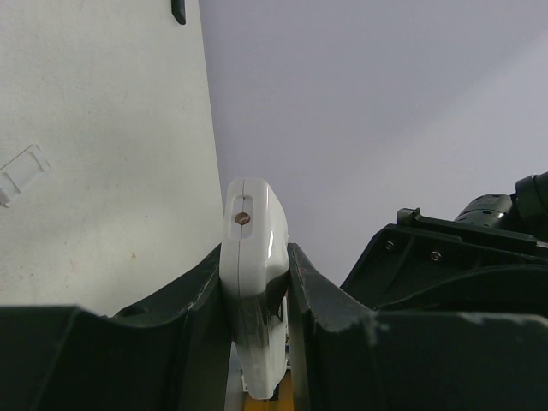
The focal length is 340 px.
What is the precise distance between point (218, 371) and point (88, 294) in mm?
267

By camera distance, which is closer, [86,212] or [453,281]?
[453,281]

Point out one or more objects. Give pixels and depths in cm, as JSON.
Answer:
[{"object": "remote control", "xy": [248, 223], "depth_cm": 10.8}, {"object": "cover", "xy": [21, 171], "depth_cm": 25.2}]

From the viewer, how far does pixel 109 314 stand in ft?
1.125

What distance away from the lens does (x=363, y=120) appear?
0.773 metres

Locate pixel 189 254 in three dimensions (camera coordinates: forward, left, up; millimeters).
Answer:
(577, 141, -78)

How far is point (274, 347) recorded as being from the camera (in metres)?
0.136

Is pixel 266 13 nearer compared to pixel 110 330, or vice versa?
pixel 110 330

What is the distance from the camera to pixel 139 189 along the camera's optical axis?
0.424 meters

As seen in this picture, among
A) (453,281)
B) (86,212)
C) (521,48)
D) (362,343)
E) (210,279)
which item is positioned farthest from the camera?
(521,48)

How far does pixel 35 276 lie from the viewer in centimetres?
25.7

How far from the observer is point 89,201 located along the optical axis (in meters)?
0.328

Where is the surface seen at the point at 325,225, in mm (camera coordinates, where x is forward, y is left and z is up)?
(814, -129, -39)

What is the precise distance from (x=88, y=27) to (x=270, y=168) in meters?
0.505

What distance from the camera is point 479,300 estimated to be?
185 millimetres

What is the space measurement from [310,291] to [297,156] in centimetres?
72.6

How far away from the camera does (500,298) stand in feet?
0.592

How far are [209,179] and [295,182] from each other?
210mm
